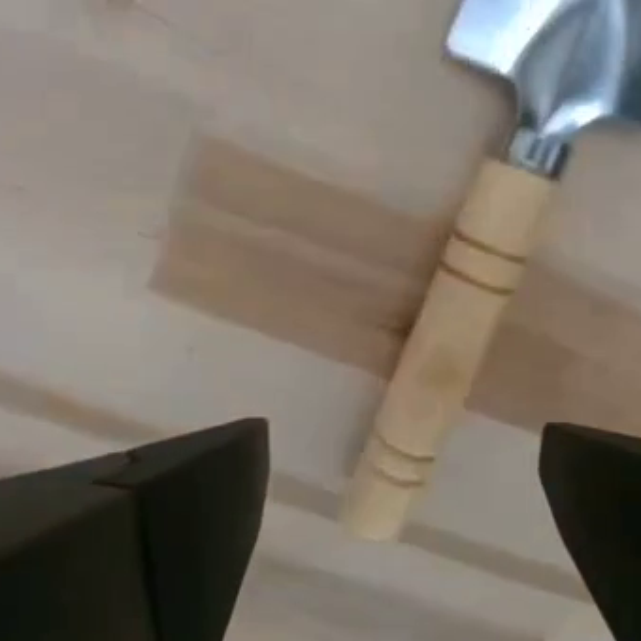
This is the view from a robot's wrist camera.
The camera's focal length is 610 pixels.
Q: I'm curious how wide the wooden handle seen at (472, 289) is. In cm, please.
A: 1.7 centimetres
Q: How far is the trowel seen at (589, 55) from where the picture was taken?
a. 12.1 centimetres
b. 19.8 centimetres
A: a.
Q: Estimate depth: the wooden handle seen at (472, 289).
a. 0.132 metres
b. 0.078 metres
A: a.
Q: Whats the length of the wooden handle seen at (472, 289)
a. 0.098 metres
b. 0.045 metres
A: a.
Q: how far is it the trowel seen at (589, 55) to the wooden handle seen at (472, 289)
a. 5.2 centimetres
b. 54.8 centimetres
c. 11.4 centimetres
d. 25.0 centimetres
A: a.
